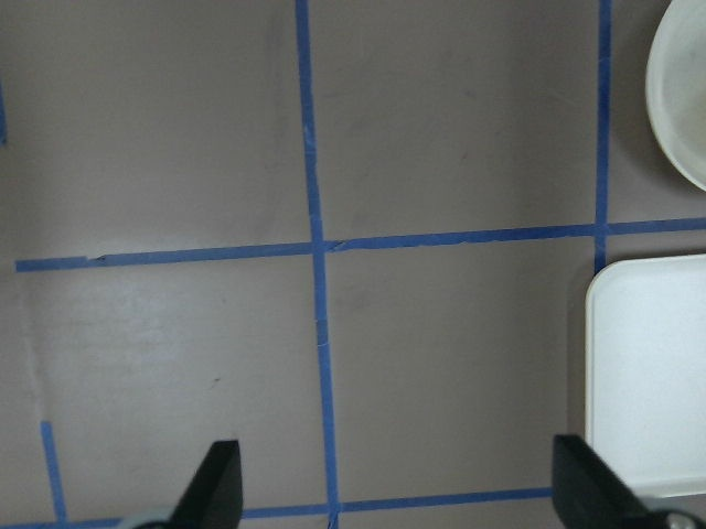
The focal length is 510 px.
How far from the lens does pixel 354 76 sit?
406mm

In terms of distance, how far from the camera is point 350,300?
1.433 feet

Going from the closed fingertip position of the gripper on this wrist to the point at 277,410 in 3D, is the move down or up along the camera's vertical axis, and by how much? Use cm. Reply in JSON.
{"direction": "down", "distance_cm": 7.1}

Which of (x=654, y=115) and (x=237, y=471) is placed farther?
(x=654, y=115)

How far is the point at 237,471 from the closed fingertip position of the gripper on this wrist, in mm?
48

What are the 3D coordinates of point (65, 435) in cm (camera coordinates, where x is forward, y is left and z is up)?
(45.2, 25.6, -15.2)

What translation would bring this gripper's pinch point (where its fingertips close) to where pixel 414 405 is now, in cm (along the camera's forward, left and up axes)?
(29.4, -4.0, -6.7)

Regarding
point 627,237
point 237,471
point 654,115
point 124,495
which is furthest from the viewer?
point 124,495

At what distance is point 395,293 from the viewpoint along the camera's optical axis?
0.437 metres

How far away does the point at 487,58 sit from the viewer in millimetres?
405

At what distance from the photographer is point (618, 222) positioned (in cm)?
43.0

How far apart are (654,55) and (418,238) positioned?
0.748 ft

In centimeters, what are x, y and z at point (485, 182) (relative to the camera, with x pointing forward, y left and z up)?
(42.2, -10.7, 6.8)

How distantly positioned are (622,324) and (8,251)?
20.58 inches

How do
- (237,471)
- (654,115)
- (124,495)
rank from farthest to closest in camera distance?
1. (124,495)
2. (654,115)
3. (237,471)

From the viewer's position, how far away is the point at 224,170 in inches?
16.36

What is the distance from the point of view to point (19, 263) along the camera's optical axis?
42.4 cm

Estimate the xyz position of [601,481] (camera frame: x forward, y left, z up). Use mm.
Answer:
(119, -57, -50)

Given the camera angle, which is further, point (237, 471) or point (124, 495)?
point (124, 495)

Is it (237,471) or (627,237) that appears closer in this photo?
(237,471)

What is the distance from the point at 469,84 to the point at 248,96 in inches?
6.90

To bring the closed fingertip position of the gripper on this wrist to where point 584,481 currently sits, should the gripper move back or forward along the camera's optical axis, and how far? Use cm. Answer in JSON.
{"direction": "back", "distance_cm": 3.6}

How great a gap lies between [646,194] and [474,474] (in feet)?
0.940

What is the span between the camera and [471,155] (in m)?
0.418

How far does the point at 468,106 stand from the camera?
0.411 metres

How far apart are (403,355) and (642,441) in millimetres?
234

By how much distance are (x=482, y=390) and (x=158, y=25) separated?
402 millimetres
